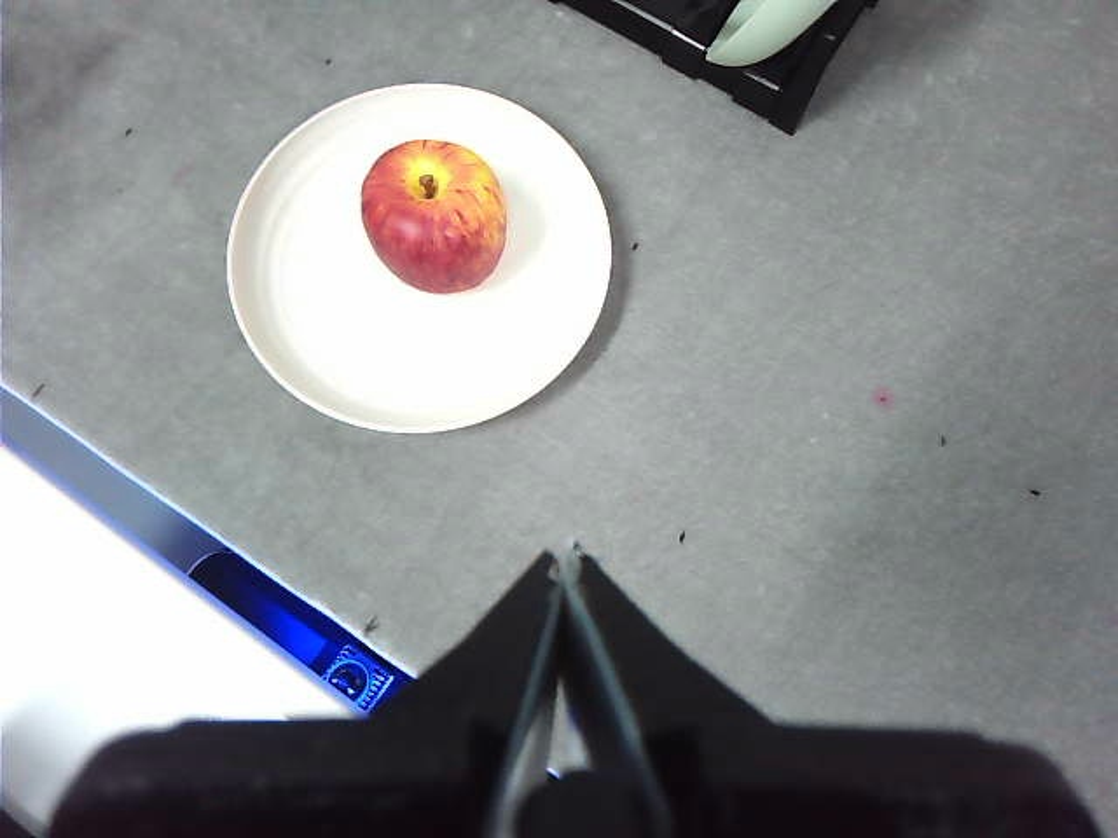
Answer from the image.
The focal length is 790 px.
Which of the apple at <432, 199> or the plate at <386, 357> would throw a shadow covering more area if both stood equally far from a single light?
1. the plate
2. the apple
1
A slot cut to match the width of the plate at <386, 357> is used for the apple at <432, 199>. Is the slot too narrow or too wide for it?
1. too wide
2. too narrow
1
